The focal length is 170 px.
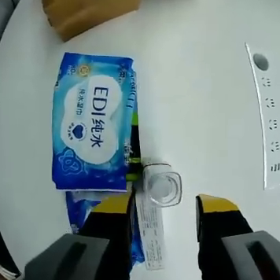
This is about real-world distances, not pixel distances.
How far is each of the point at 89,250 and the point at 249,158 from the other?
0.270 meters

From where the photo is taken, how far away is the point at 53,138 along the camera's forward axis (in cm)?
19.4

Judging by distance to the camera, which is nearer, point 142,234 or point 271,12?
point 142,234

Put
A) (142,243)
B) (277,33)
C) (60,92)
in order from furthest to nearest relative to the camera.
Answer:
(277,33)
(60,92)
(142,243)

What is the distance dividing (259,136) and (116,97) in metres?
0.245

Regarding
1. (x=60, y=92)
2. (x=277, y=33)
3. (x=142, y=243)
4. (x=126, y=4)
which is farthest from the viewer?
(x=277, y=33)

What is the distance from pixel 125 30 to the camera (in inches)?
9.50

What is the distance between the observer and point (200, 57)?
239mm

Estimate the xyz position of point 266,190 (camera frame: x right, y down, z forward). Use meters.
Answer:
(0.228, 0.103, 0.233)

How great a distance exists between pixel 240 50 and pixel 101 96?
0.868ft

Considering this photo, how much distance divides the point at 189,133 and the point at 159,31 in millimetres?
181

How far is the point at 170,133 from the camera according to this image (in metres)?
0.238

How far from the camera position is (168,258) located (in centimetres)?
23.5

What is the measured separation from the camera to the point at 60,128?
19.3 centimetres

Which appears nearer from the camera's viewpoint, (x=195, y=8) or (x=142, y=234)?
(x=142, y=234)

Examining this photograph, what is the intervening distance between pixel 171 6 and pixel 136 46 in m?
0.121

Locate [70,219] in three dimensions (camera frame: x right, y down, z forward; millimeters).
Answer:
(-97, 108, 192)

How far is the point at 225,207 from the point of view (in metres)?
0.082

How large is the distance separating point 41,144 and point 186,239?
28.4cm

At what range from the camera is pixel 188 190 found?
236 millimetres

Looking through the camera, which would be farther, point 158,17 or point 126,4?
point 158,17

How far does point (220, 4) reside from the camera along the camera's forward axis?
24.0 cm

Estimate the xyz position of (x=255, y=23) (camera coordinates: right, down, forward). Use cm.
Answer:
(25.4, -26.5, 23.8)
